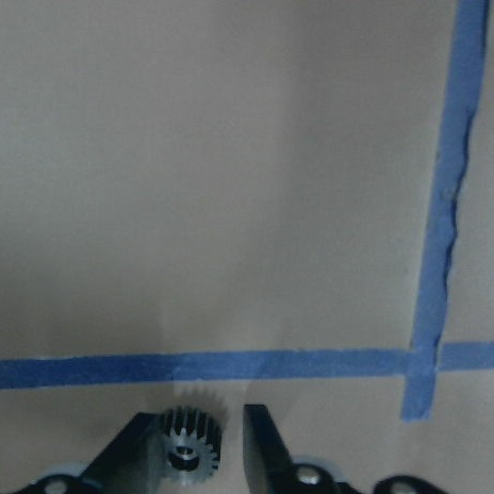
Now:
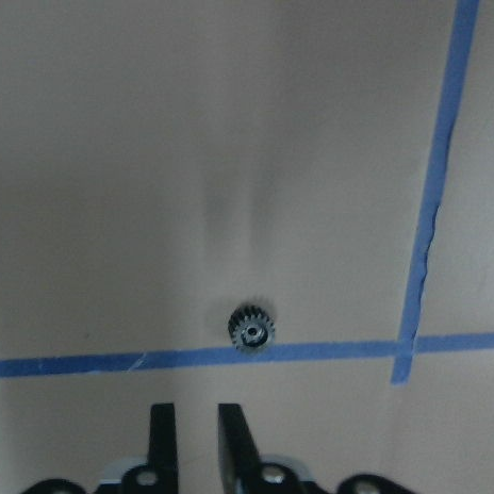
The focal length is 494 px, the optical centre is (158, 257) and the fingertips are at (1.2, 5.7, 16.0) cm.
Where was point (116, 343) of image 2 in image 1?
out of view
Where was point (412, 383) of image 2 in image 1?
[437, 420]
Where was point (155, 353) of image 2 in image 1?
[3, 364]
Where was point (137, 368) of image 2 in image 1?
out of view
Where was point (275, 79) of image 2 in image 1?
out of view
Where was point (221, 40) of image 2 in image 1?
out of view
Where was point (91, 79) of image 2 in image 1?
out of view
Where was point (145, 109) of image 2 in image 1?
out of view
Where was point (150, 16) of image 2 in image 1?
out of view
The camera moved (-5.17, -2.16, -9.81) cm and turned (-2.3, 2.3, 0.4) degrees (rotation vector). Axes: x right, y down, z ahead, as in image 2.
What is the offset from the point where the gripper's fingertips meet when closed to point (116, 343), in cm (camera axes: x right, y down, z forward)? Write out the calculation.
Match in image 1: out of view, so can't triangulate
Depth ≈ 24.4 cm
Right of the camera = (x - centre x) · depth / focal length = (116 - 158) · 24.4 / 494 = -2.1 cm
Down from the camera = (y - centre y) · depth / focal length = (343 - 257) · 24.4 / 494 = 4.2 cm
Offset = (right, down, depth) - fingertips = (-2.1, 4.2, 24.4) - (1.2, 5.7, 16.0) = (-3.3, -1.5, 8.4) cm
Would closing now pinch that exact spot? no
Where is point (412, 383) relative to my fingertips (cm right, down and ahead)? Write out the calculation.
Match in image 1: (437, 420)
Lens distortion: small
Corrected for the turn = (437, 420) rotated by (2.3, -2.3, -0.4) degrees = (409, 393)
Parallax in y = 393 - 383 = 10 px
Pixels from centre = 393 - 257 = 136 px
Depth = (focal length · move down - pixels from centre · move ahead) / parallax = (494 · (-2.16) - 136 · (-9.81)) / 10 = (-1067.04 - (-1334.16)) / 10 = 267.12 / 10 = 26.7 cm
Right of the camera = (x - centre x) · depth / focal length = (412 - 158) · 26.7 / 494 = 13.7 cm
Down from the camera = (y - centre y) · depth / focal length = (383 - 257) · 26.7 / 494 = 6.8 cm
Offset = (right, down, depth) - fingertips = (13.7, 6.8, 26.7) - (1.2, 5.7, 16.0) = (12.5, 1.1, 10.7) cm
Would closing now pinch that exact spot? no
